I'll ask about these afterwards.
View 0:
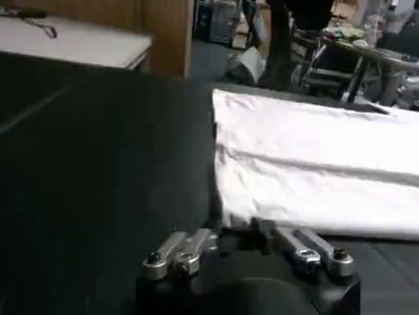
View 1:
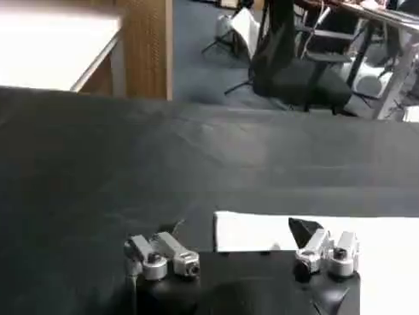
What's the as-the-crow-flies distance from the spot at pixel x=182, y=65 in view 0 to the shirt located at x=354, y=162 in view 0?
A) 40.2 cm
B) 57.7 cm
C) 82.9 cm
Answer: C
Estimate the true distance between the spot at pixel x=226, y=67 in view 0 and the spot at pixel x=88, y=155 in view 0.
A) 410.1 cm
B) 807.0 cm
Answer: A
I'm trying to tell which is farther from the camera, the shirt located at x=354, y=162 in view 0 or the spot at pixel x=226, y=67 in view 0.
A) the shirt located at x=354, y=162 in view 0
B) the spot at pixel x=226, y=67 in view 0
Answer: B
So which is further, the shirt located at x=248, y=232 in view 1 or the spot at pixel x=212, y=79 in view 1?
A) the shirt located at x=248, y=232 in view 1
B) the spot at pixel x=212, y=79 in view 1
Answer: B
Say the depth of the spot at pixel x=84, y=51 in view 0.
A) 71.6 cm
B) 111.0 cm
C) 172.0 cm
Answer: A
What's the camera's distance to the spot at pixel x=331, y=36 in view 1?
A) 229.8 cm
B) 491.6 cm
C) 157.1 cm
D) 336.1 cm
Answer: D
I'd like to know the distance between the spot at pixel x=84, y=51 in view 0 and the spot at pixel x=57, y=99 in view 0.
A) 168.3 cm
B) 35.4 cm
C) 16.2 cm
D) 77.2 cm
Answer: B
